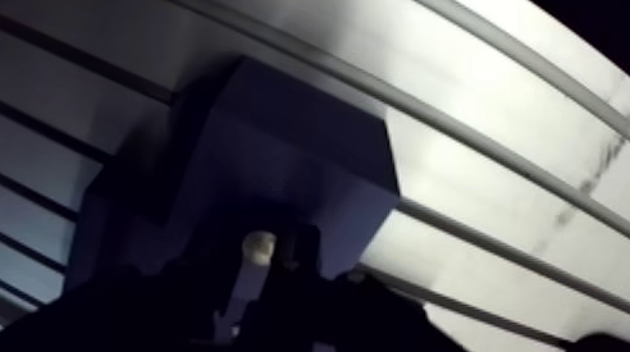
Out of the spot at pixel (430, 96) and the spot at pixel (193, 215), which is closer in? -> the spot at pixel (193, 215)
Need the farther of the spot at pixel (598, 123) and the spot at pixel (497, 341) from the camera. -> the spot at pixel (497, 341)
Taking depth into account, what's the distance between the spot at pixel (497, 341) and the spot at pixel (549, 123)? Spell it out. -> sixteen centimetres
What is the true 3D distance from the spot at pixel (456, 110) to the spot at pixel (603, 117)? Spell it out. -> nine centimetres
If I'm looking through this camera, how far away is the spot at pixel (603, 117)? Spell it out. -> twenty-three centimetres
